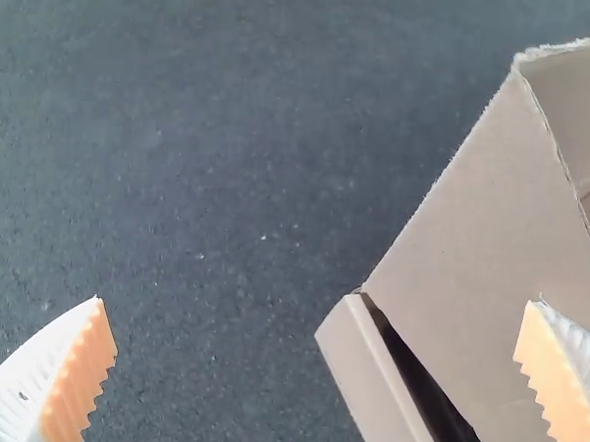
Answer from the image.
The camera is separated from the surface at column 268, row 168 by 309 millimetres.
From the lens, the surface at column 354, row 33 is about 358 millimetres away.
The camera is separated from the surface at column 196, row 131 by 314 millimetres.
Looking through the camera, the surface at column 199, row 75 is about 330 millimetres away.
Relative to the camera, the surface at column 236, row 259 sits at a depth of 286 millimetres.
